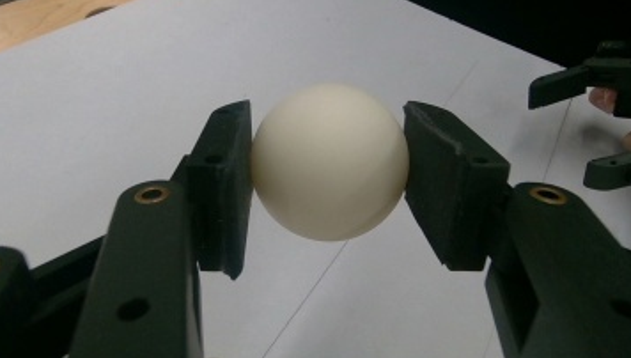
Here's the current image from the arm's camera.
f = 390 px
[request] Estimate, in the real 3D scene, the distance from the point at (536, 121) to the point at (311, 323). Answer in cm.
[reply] approx. 27.6 centimetres
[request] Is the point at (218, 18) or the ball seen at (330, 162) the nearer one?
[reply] the ball seen at (330, 162)
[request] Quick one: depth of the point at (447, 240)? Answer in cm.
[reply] approx. 8.9 centimetres
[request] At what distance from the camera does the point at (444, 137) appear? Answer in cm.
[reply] approx. 9.1 centimetres
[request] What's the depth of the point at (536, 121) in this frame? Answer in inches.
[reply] approx. 13.6 inches
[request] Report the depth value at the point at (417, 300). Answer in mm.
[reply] approx. 219 millimetres
